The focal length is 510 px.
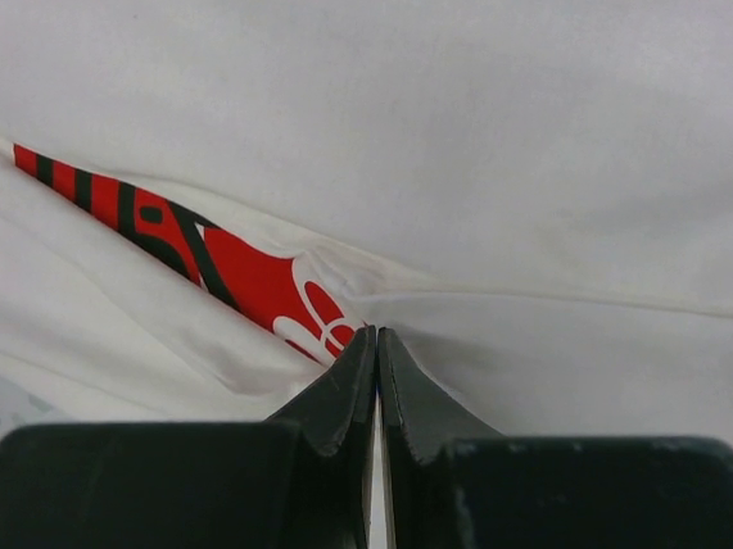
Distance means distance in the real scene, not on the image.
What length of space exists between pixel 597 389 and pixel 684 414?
2.7 cm

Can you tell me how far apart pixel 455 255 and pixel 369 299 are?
3.0cm

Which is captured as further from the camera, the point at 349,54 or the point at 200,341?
the point at 200,341

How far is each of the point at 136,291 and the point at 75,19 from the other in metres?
0.095

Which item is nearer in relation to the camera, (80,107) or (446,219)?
(446,219)

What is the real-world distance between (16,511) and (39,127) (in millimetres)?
201

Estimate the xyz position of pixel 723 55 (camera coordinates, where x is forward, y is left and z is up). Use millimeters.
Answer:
(123, -89, 55)

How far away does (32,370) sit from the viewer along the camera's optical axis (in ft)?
0.750

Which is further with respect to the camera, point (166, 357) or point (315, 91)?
point (166, 357)

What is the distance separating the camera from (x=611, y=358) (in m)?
0.148

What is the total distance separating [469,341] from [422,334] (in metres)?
0.015

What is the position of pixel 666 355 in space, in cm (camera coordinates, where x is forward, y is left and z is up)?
(14.6, -8.9, -2.4)

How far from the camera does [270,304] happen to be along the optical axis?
0.181 m

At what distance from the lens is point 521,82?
13.9 centimetres

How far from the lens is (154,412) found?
20.4cm

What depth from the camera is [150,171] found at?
182 mm

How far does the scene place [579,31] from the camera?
0.131 m

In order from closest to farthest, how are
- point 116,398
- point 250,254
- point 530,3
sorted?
point 530,3 < point 250,254 < point 116,398

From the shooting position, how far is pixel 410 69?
0.146 meters

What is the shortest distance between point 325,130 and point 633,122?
88 mm

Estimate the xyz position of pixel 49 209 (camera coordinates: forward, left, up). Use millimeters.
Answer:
(196, 122, 25)

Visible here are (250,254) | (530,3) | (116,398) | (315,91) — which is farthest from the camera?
(116,398)

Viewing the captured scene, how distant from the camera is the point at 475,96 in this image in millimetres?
143
